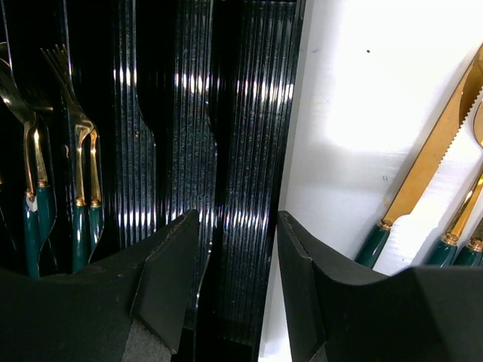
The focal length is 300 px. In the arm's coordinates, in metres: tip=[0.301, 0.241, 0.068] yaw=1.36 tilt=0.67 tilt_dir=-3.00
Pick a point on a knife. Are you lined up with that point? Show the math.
Knife: at (445, 130)
Where the gripper would land if lowered vertically: (258, 191)
Gap right in the image ≈ 0.105 m
Gap up in the image ≈ 0.042 m
Image right, in the arm's axes = (cos(yaw), sin(yaw)) = (cos(1.36), sin(1.36)) = (0.209, 0.978)
Image up, in the arm's axes = (-sin(yaw), cos(yaw)) = (-0.978, 0.209)
Move = gap right × image right + gap up × image up = 0.105 × (0.209, 0.978) + 0.042 × (-0.978, 0.209) = (-0.019, 0.111) m
New position = tip + move = (0.301, 0.241) + (-0.019, 0.111) = (0.282, 0.352) m
Length of the move = √((-0.019)² + 0.111²) = 0.113 m
Lined up (within 0.02 m)? 0.113 ≥ 0.02, so no
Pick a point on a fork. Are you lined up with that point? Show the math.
Fork: at (56, 56)
Where the gripper would land if lowered vertically: (258, 191)
Gap right in the image ≈ -0.131 m
Gap up in the image ≈ 0.086 m
Image right, in the arm's axes = (cos(yaw), sin(yaw)) = (cos(1.36), sin(1.36)) = (0.209, 0.978)
Image up, in the arm's axes = (-sin(yaw), cos(yaw)) = (-0.978, 0.209)
Move = gap right × image right + gap up × image up = -0.131 × (0.209, 0.978) + 0.086 × (-0.978, 0.209) = (-0.111, -0.110) m
New position = tip + move = (0.301, 0.241) + (-0.111, -0.110) = (0.190, 0.131) m
Length of the move = √((-0.111)² + (-0.110)²) = 0.156 m
Lined up (within 0.02 m)? 0.156 ≥ 0.02, so no
